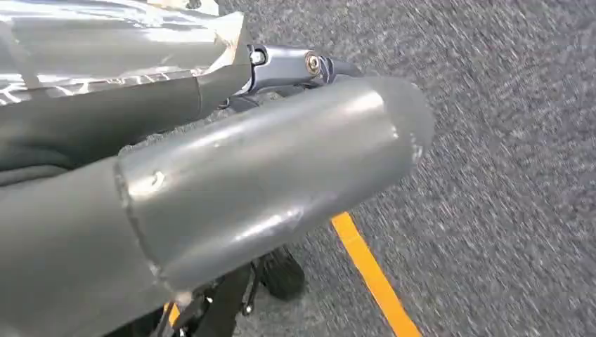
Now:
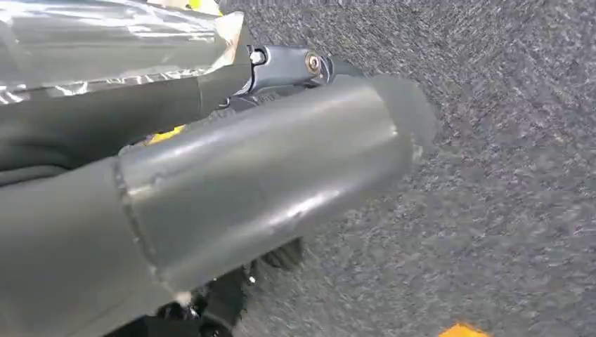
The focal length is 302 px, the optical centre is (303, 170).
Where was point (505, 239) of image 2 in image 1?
[510, 312]
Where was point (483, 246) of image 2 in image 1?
[486, 314]
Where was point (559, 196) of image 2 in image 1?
[578, 285]
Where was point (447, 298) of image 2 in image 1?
out of view
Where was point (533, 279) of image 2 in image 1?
out of view
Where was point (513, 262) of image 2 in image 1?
out of view
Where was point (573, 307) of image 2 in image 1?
out of view
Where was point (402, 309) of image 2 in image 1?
out of view
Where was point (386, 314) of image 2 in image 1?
out of view
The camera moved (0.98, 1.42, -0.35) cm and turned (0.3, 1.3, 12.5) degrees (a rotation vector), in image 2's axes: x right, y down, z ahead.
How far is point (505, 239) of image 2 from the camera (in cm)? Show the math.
Same point in image 1: (510, 312)
Lens distortion: small
Without the rotation = (510, 312) rotated by (-0.3, -1.3, -12.5) degrees = (526, 265)
Disparity in y = 265 − 239 = 26 px
Pixels from centre = 265 − 170 = 95 px
Depth = (focal length × move down − pixels from centre × move ahead) / disparity = (302 × 1.42 − 95 × (-0.35)) / 26 = (428.84 − (-33.25)) / 26 = 462.09 / 26 = 17.8 cm
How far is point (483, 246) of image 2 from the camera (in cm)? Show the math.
Same point in image 1: (486, 314)
Lens distortion: small
Without the rotation = (486, 314) rotated by (-0.3, -1.3, -12.5) degrees = (504, 272)
Disparity in y = 272 − 246 = 26 px
Pixels from centre = 272 − 170 = 102 px
Depth = (focal length × move down − pixels from centre × move ahead) / disparity = (302 × 1.42 − 102 × (-0.35)) / 26 = (428.84 − (-35.7)) / 26 = 464.54 / 26 = 17.9 cm
